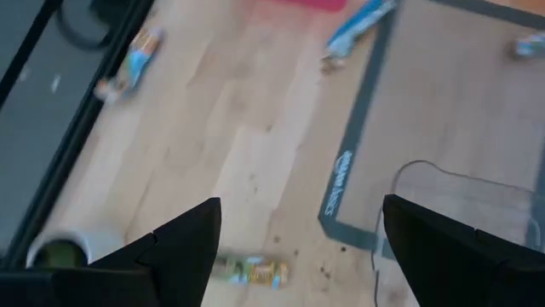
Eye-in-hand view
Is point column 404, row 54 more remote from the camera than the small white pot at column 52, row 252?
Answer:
yes
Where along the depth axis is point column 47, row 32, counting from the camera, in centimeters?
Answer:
About 43.0 cm.
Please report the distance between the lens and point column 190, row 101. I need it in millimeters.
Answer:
412 mm from the camera.
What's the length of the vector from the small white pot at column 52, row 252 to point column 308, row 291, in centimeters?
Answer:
About 31.0 cm, straight-line.
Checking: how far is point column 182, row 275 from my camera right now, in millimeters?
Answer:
Somewhere near 72 mm.
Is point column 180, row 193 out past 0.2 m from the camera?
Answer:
yes
